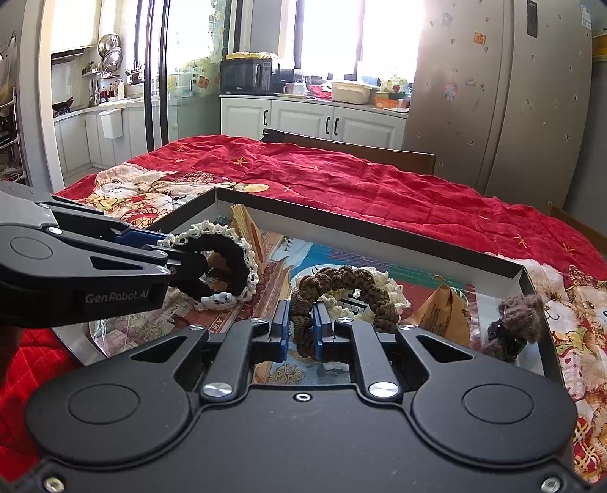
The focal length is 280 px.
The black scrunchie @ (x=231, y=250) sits 19 cm from the camera.
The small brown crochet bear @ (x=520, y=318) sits 14 cm from the camera.
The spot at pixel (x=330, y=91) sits 174 cm from the camera.
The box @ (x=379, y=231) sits 25 cm from the camera.
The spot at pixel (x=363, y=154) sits 69 cm from the camera.
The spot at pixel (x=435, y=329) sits 16 cm from the camera.
